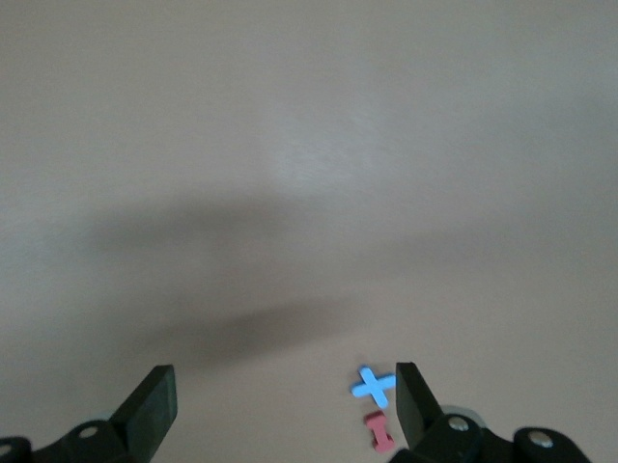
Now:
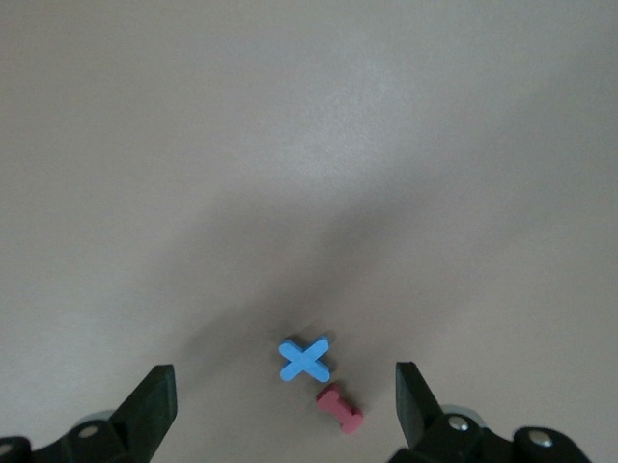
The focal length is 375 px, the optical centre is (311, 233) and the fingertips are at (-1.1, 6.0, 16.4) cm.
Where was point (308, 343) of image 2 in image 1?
[382, 374]
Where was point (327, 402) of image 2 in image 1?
[376, 424]
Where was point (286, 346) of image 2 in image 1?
[368, 371]
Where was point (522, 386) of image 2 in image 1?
out of view
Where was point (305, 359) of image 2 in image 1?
[376, 385]
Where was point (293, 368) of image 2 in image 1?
[363, 389]
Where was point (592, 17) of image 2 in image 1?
out of view
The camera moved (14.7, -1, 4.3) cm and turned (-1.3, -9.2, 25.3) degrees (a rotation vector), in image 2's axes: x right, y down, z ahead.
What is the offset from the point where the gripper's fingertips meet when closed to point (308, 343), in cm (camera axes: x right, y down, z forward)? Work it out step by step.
In image 1: (382, 374)
Lens distortion: small
Without the rotation = (382, 374) rotated by (1.3, 9.2, -25.3) degrees = (500, 313)
Disparity in x = 500 - 308 = 192 px
Pixels from centre = 500 - 311 = 189 px
Depth = (focal length * move right - pixels from centre * move ahead) / disparity = (375 * 14.7 - 189 * 4.3) / 192 = (5512.5 - 812.7) / 192 = 4699.8 / 192 = 24.5 cm
Right of the camera = (x - centre x) * depth / focal length = (308 - 311) * 24.5 / 375 = -0.2 cm
Down from the camera = (y - centre y) * depth / focal length = (343 - 233) * 24.5 / 375 = 7.2 cm
Offset = (right, down, depth) - fingertips = (-0.2, 7.2, 24.5) - (-1.1, 6.0, 16.4) = (0.9, 1.2, 8.1) cm
Between the fingers? no
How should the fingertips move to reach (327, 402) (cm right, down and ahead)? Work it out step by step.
In image 1: (376, 424)
Lens distortion: small
Without the rotation = (376, 424) rotated by (1.3, 9.2, -25.3) degrees = (516, 363)
Disparity in x = 516 - 327 = 189 px
Pixels from centre = 516 - 311 = 205 px
Depth = (focal length * move right - pixels from centre * move ahead) / disparity = (375 * 14.7 - 205 * 4.3) / 189 = (5512.5 - 881.5) / 189 = 4631 / 189 = 24.5 cm
Right of the camera: about 1.1 cm
Down from the camera: about 11.2 cm
Offset = (right, down, depth) - fingertips = (1.1, 11.2, 24.5) - (-1.1, 6.0, 16.4) = (2.2, 5.2, 8.1) cm
Between the fingers? no
